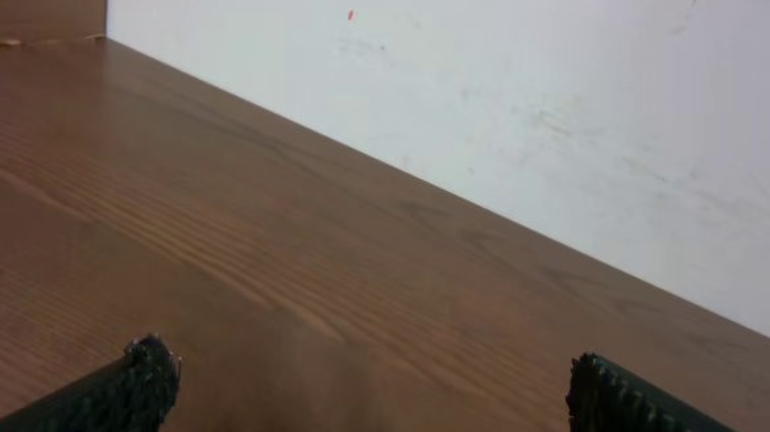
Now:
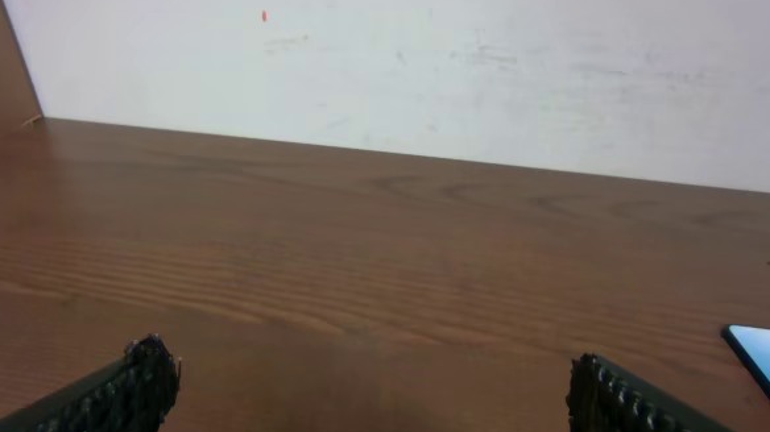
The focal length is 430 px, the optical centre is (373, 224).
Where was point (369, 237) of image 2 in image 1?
[387, 256]
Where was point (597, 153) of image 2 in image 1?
[616, 245]
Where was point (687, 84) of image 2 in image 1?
[719, 210]
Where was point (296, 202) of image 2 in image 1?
[325, 199]
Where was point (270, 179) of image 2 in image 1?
[306, 169]
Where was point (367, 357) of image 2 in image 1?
[360, 373]
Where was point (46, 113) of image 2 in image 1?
[109, 35]
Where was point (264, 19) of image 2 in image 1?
[349, 17]
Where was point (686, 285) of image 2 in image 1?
hidden
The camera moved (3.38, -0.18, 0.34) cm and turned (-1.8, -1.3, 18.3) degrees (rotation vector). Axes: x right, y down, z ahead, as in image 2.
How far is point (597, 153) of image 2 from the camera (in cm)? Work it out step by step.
In image 1: (616, 245)
Lens distortion: small
Corrected for the turn = (616, 245) rotated by (1.8, 1.3, -18.3) degrees = (621, 152)
Shift in x = 621 − 597 = 24 px
Pixels from centre = 621 − 373 = 248 px
Depth = (focal length × move right − pixels from centre × move ahead) / shift = (430 × 3.38 − 248 × 0.34) / 24 = (1453.4 − 84.32) / 24 = 1369.08 / 24 = 57.0 cm
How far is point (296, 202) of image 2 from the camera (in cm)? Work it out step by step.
In image 1: (325, 199)
Lens distortion: small
Corrected for the turn = (325, 199) rotated by (1.8, 1.3, -18.3) degrees = (327, 201)
Shift in x = 327 − 296 = 31 px
Pixels from centre = 327 − 373 = -46 px
Depth = (focal length × move right − pixels from centre × move ahead) / shift = (430 × 3.38 − (-46) × 0.34) / 31 = (1453.4 − (-15.64)) / 31 = 1469.04 / 31 = 47.4 cm
